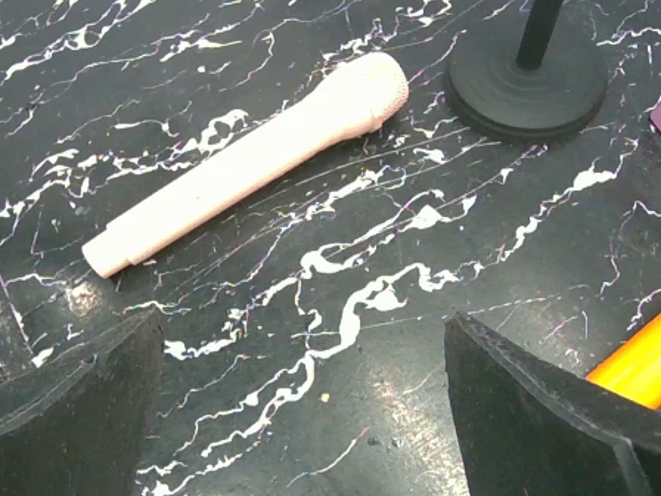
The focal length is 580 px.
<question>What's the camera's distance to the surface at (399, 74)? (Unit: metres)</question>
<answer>0.377 m</answer>
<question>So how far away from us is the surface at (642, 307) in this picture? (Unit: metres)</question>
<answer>0.339 m</answer>
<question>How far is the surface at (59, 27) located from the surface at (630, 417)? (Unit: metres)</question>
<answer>0.518 m</answer>
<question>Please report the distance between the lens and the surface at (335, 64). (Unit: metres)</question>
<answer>0.435 m</answer>
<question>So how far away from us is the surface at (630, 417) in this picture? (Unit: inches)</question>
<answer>3.3 in</answer>
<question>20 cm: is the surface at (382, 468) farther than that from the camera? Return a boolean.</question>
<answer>True</answer>
